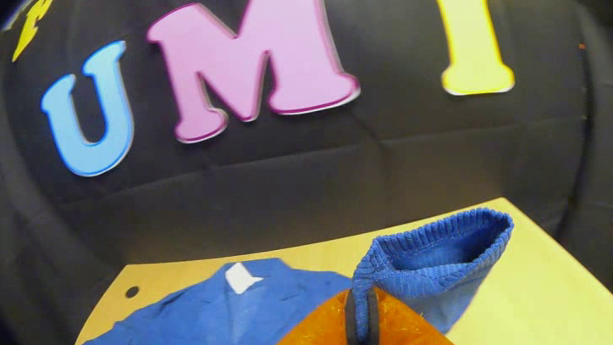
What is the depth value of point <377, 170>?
Approx. 51.0 centimeters
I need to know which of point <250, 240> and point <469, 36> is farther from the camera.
Point <250, 240>
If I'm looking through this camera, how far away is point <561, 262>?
Approx. 27.8 centimeters
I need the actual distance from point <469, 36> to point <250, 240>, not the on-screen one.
Approx. 67.3 centimeters
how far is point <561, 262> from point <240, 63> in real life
Approx. 68.6 centimeters
